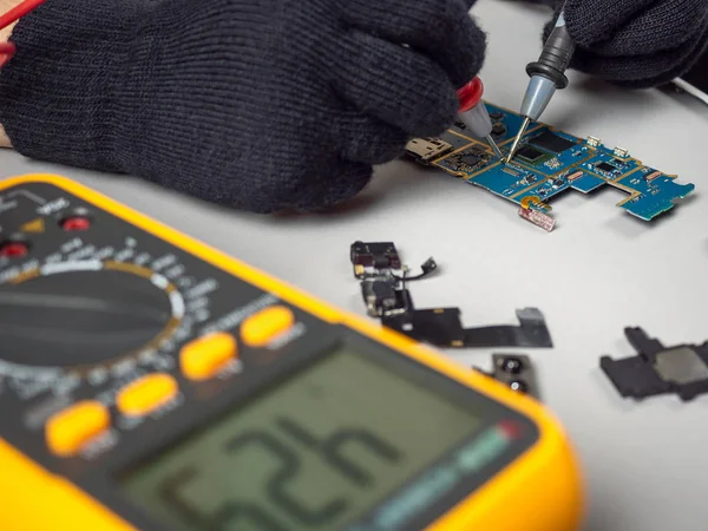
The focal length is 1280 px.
What distance separates the disassembled phone part at pixel x=548, y=168 from the camera? Use a full sentence. Answer: The z-distance from the camera to the disassembled phone part at pixel x=548, y=168 is 44.6 cm.
The orange button on multimeter at pixel x=76, y=427 — depth? Use a full sentence. Answer: The camera depth at the orange button on multimeter at pixel x=76, y=427 is 29.2 cm.
The point at x=24, y=256 or the point at x=379, y=118: which one is nearer the camera? Use a full sentence. Answer: Between the point at x=24, y=256 and the point at x=379, y=118, the one closer to the camera is the point at x=24, y=256.
Is the point at x=15, y=339 in excess of 20 cm from the lens? True or false? Answer: True.
Which object lies further away from the lens, the small black component at pixel x=431, y=321 or the point at x=110, y=27? Use a full sentence. Answer: Of the pair the small black component at pixel x=431, y=321 and the point at x=110, y=27, the one farther out is the point at x=110, y=27.
Give me the direct distance from the small black component at pixel x=431, y=321 to the orange button on multimeter at pixel x=76, y=427. Use a full sentence. Answer: The segment joining the small black component at pixel x=431, y=321 and the orange button on multimeter at pixel x=76, y=427 has a length of 11.9 cm.
